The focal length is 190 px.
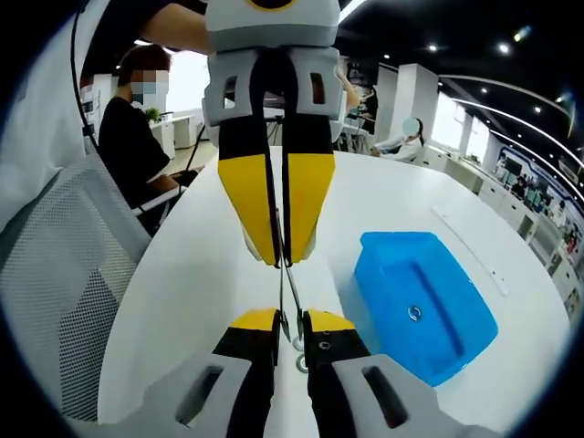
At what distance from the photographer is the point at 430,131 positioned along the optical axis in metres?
3.271

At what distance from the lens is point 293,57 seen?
0.081 m

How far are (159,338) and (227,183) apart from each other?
0.160 metres

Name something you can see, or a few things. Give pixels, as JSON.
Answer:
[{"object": "washer", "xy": [301, 363]}, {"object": "tweezers", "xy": [295, 291]}]

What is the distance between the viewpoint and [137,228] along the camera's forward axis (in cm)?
20.6

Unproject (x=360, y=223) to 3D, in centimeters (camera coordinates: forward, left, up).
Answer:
(30.9, -11.1, 0.0)

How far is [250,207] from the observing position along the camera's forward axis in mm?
76

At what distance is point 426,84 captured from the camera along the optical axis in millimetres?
2612

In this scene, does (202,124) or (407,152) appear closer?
(407,152)

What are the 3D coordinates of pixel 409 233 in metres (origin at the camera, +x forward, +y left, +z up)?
(0.204, -0.140, -0.012)

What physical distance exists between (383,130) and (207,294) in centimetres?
493.2

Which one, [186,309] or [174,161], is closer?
[186,309]

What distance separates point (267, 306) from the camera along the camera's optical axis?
17.2 centimetres

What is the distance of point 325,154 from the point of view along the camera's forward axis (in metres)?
0.077

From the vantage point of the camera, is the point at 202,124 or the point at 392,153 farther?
the point at 202,124

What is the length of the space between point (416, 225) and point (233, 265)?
1.085 ft

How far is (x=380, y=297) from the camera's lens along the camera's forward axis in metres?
0.153

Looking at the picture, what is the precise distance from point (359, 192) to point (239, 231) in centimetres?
28.1
